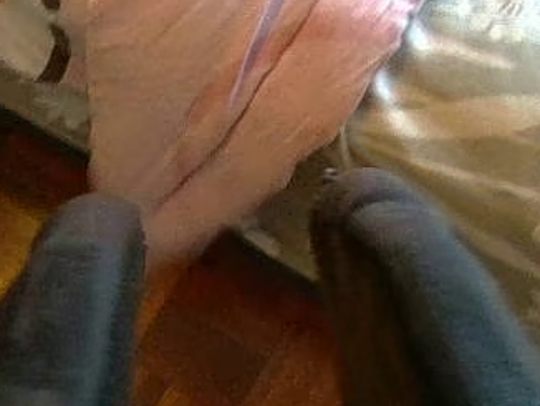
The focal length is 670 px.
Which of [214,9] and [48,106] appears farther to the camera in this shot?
[48,106]

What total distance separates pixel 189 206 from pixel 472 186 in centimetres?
18.4

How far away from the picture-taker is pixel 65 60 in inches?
16.22

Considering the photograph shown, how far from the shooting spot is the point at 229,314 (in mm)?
730

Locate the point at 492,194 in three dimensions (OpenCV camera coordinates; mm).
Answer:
(113, -3, 356)

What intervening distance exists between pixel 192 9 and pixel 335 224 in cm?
28.5

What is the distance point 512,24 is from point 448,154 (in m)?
0.070

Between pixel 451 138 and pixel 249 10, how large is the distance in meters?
0.121

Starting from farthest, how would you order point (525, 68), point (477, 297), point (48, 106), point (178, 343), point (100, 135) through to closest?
point (178, 343)
point (48, 106)
point (100, 135)
point (525, 68)
point (477, 297)

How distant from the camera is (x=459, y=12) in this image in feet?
1.149

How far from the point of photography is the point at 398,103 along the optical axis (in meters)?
0.351

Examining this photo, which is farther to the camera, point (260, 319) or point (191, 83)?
point (260, 319)

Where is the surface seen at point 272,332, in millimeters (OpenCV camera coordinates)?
(0, 143, 729)

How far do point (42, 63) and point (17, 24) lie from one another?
0.030 metres

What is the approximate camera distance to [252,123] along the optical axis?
1.205 ft

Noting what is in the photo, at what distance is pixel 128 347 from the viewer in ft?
0.227

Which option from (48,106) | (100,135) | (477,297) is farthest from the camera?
(48,106)

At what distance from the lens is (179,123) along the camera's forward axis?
0.397 m

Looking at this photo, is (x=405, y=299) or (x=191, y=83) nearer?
(x=405, y=299)

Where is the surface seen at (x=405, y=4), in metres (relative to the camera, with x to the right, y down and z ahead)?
(0.066, -0.099, 0.350)

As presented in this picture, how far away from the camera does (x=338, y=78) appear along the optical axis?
35.0 cm

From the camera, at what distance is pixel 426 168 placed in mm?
358

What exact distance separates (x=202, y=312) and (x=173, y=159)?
341 millimetres
